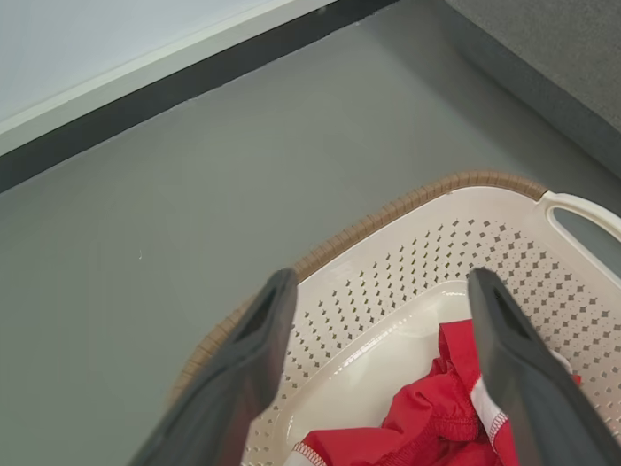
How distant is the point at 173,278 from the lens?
43.2 cm

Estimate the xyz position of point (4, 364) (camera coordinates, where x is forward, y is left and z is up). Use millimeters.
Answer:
(403, 267, -116)

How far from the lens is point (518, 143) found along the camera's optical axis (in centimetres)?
47.2

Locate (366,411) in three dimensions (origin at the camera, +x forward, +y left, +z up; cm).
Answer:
(35.8, -4.8, -15.5)

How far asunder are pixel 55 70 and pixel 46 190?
0.404ft

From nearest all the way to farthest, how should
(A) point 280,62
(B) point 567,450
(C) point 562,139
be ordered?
1. (B) point 567,450
2. (C) point 562,139
3. (A) point 280,62

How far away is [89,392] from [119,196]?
0.656 feet

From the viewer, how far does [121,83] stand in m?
0.479

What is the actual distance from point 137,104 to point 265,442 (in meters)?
0.393

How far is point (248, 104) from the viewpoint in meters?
0.532

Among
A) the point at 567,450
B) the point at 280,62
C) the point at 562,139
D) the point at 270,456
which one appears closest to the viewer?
the point at 567,450

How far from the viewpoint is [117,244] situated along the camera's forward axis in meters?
0.455

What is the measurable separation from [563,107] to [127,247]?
17.80 inches

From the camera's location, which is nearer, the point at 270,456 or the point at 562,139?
the point at 270,456

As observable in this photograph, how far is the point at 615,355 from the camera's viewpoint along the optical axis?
27.2 cm

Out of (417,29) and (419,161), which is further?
(417,29)

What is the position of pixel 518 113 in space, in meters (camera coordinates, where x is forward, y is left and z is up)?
(0.487, -0.247, 0.144)

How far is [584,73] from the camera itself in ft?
1.142

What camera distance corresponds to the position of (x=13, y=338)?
0.414 meters

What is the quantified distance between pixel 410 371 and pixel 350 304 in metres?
0.100

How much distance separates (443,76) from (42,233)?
47.8cm

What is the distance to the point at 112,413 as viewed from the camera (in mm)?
375

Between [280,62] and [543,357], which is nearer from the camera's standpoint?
[543,357]
